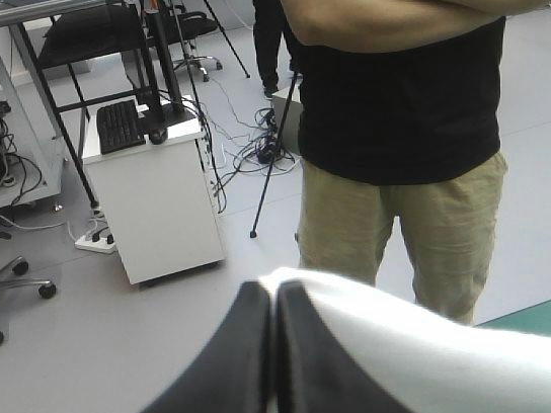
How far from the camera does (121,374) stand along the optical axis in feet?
5.510

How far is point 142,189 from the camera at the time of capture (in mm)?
1800

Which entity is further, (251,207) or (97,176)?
(251,207)

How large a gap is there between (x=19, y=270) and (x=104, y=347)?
73.7cm

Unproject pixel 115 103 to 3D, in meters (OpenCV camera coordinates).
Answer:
(-0.658, -0.425, 2.052)

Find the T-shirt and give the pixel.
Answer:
(438, 372)

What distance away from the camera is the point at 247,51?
4.066m

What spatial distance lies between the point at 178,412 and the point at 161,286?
2.020 metres

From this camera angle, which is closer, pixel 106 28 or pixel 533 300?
pixel 533 300

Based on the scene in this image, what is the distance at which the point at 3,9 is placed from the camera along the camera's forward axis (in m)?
1.967

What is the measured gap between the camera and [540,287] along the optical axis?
167.7 centimetres

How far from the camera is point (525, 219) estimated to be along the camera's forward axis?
1.970m

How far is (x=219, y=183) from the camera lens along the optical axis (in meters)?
2.533

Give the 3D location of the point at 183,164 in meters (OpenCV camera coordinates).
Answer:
(-0.326, -0.150, 1.775)

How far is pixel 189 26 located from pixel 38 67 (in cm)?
183.8

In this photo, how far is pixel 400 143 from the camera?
832 millimetres

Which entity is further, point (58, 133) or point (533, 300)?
point (58, 133)

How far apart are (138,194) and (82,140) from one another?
1.138 meters
